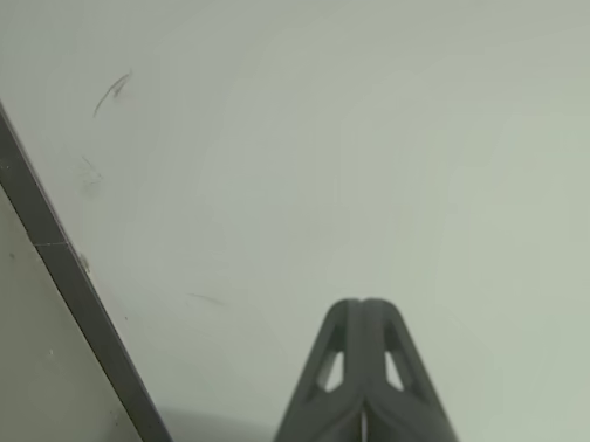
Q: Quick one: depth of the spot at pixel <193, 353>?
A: 76.7 cm.
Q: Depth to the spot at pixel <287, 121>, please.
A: 57.6 cm.
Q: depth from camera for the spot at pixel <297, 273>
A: 66.5 cm.
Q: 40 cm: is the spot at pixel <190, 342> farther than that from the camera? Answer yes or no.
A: Yes.
